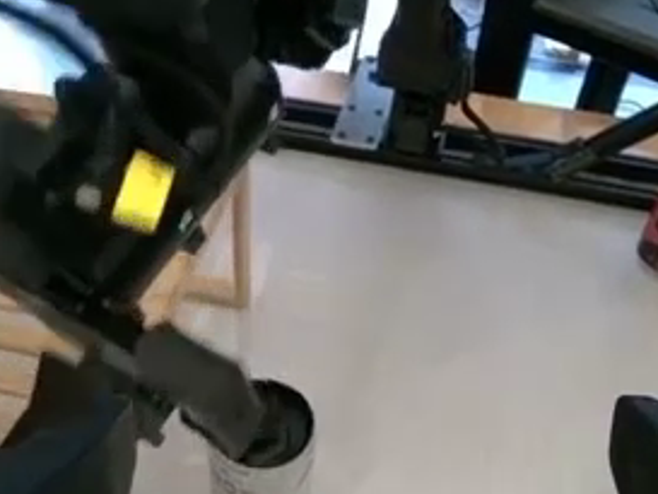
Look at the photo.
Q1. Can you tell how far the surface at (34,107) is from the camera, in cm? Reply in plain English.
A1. I'd estimate 55.7 cm.

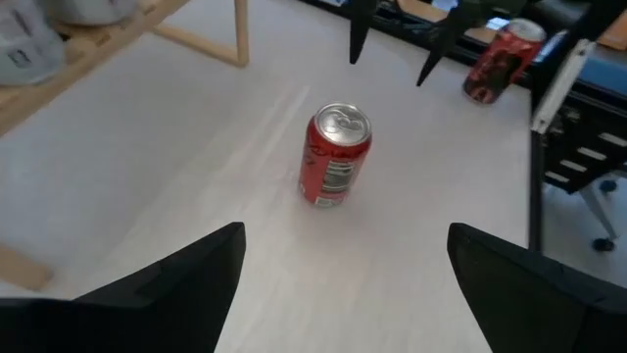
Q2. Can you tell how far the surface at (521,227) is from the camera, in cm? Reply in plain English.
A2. I'd estimate 41.9 cm.

